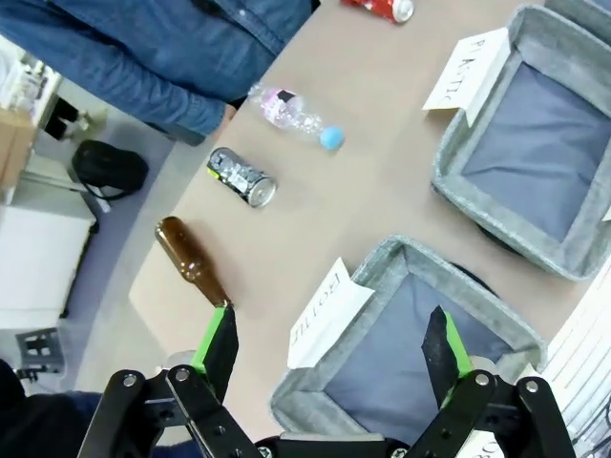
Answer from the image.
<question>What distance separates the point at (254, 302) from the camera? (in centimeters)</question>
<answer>In camera coordinates, the point at (254, 302) has a depth of 52.0 cm.</answer>
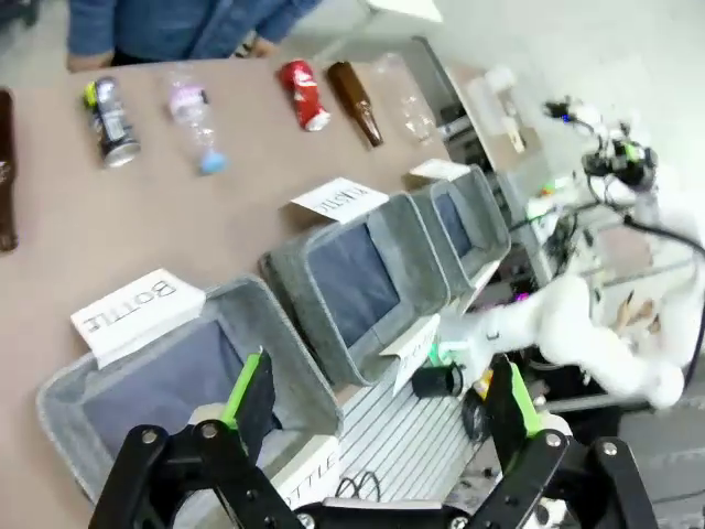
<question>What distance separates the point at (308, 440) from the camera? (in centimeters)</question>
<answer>In camera coordinates, the point at (308, 440) has a depth of 47.6 cm.</answer>
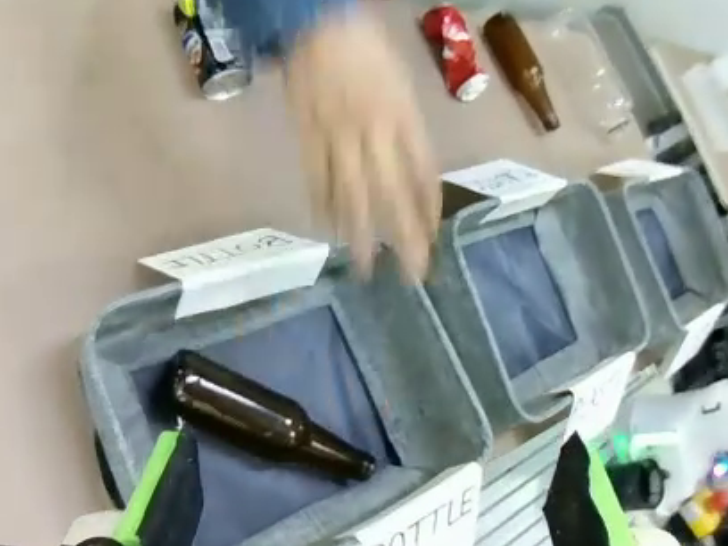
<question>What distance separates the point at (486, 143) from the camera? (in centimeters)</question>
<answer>In camera coordinates, the point at (486, 143) has a depth of 81.7 cm.</answer>
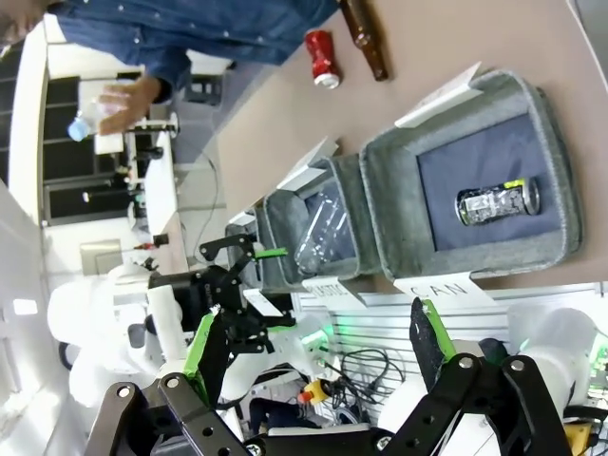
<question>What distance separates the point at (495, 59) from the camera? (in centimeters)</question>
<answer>In camera coordinates, the point at (495, 59) has a depth of 35.2 cm.</answer>
